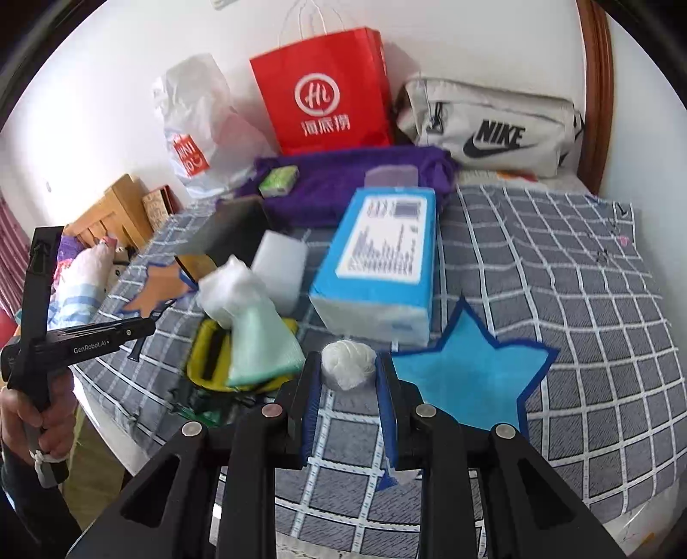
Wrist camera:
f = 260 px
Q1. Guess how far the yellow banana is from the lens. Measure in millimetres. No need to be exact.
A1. not found

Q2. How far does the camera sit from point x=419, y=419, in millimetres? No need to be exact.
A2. 71

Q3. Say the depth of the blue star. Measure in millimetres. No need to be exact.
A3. 182

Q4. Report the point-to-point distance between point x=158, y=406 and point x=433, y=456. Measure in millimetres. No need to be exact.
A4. 282

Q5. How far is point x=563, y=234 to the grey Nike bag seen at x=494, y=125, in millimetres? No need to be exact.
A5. 218

